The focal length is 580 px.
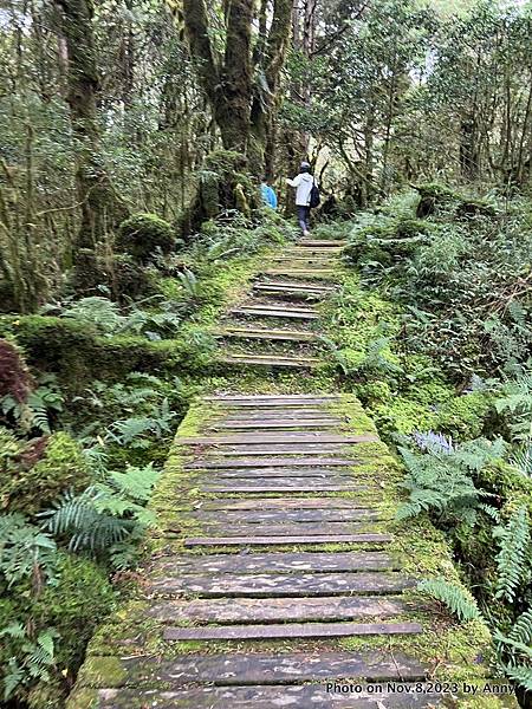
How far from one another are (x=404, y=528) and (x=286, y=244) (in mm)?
9554

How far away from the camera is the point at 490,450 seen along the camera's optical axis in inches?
181

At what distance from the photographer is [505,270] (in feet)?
28.3

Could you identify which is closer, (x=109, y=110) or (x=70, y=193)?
(x=70, y=193)

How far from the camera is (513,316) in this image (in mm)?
7469

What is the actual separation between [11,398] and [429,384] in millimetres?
4451

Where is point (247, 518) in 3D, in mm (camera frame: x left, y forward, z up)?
(120, 3814, -1075)

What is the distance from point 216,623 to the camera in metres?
2.89

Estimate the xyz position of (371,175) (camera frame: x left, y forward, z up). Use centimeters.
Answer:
(-369, 2027, 625)

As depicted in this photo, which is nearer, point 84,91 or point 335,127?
point 84,91

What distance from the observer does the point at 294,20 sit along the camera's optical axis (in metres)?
21.2

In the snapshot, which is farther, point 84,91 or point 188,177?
point 188,177

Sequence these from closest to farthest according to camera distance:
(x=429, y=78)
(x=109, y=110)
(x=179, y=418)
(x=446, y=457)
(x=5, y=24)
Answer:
1. (x=446, y=457)
2. (x=179, y=418)
3. (x=5, y=24)
4. (x=109, y=110)
5. (x=429, y=78)

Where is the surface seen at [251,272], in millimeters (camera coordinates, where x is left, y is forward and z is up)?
(249, 9805, 1387)

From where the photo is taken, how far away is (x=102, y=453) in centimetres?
493

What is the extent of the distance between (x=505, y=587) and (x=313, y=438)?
1894mm

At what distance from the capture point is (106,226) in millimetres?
8836

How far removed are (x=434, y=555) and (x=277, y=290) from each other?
618cm

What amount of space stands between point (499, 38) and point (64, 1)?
10848mm

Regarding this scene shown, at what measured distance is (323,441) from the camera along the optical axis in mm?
4941

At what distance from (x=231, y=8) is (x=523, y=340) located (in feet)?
33.6

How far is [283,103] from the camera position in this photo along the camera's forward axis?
18.2m

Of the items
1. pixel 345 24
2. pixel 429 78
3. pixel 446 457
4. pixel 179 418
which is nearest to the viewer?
pixel 446 457
